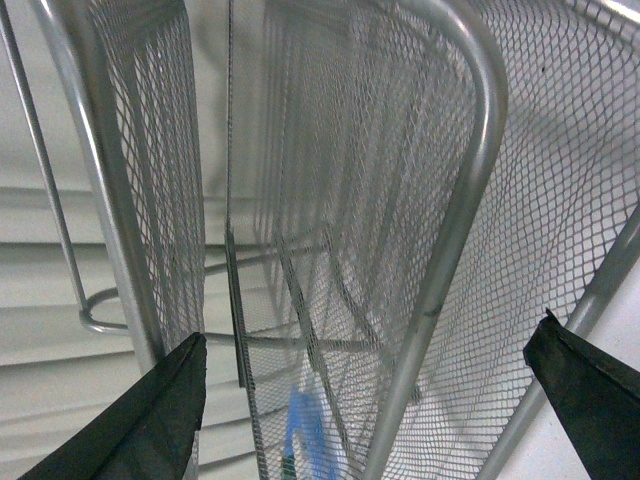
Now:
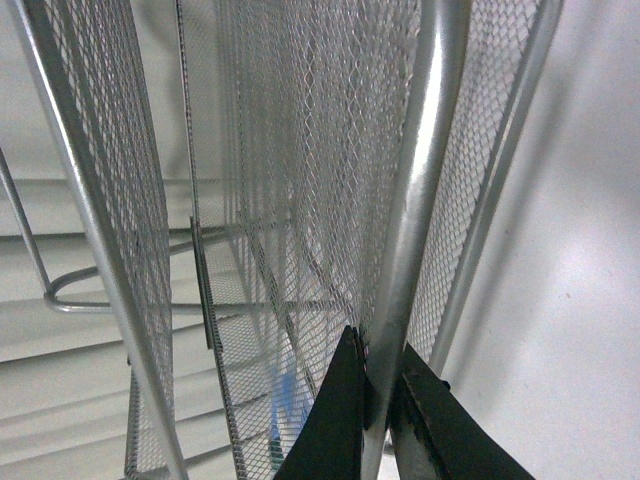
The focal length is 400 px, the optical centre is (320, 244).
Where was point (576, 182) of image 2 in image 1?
out of view
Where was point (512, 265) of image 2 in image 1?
hidden
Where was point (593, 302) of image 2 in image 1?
out of view
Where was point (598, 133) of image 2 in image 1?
out of view
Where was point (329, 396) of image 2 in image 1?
on the gripper
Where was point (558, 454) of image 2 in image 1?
out of view
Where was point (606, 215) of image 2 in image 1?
out of view
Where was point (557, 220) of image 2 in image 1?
out of view
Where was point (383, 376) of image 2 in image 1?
on the gripper
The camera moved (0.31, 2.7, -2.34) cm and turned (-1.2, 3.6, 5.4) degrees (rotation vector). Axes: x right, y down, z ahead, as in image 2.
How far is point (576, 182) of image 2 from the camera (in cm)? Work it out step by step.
Same point in image 1: out of view, so can't triangulate
Estimated depth ≈ 15.3 cm
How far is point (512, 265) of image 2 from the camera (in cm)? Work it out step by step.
Same point in image 1: hidden, so can't triangulate
Estimated depth ≈ 18.6 cm
